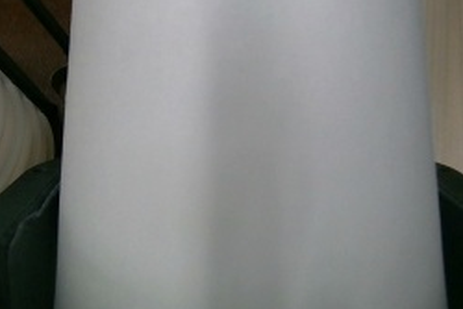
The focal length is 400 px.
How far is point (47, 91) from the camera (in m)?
0.211
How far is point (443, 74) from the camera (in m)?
0.194
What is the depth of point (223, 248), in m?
0.055
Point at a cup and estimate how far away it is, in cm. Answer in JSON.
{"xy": [249, 69], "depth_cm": 5.7}
